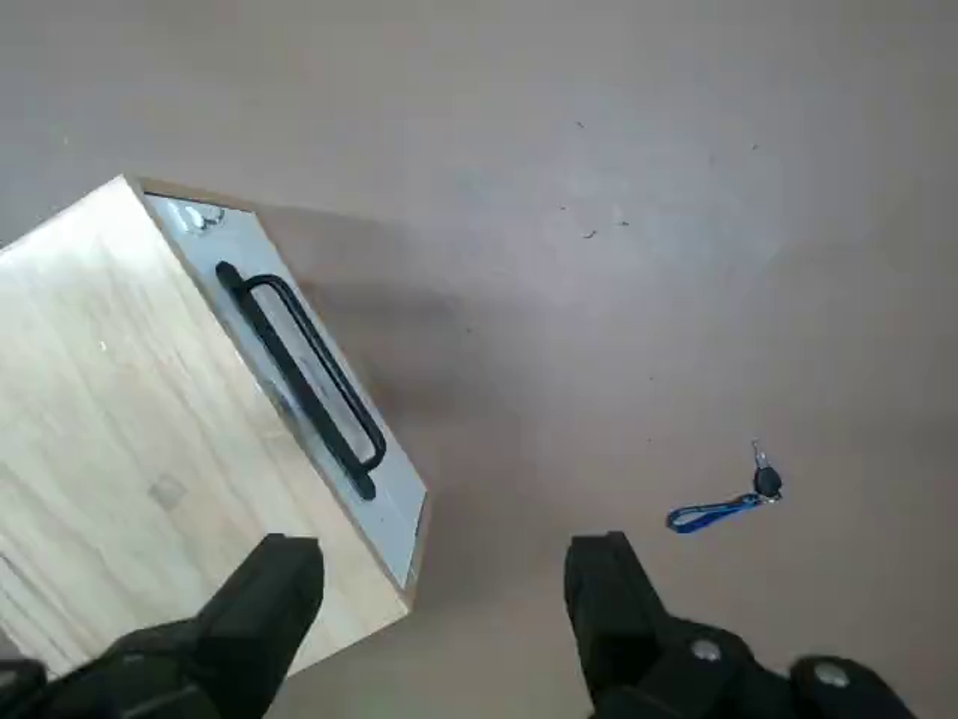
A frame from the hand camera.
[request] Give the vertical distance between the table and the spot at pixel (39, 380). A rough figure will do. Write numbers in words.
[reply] Twenty-one centimetres.
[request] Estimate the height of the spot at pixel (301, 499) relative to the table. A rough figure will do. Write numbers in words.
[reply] Twenty-one centimetres.
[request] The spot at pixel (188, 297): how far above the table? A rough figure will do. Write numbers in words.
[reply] Twenty-one centimetres.
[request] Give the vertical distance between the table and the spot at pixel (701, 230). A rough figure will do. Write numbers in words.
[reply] Zero centimetres.
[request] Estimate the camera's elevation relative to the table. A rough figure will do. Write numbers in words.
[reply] Fifty-eight centimetres.
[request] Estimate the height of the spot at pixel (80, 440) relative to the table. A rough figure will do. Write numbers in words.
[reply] Twenty-one centimetres.
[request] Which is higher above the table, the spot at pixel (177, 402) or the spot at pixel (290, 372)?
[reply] The spot at pixel (177, 402).
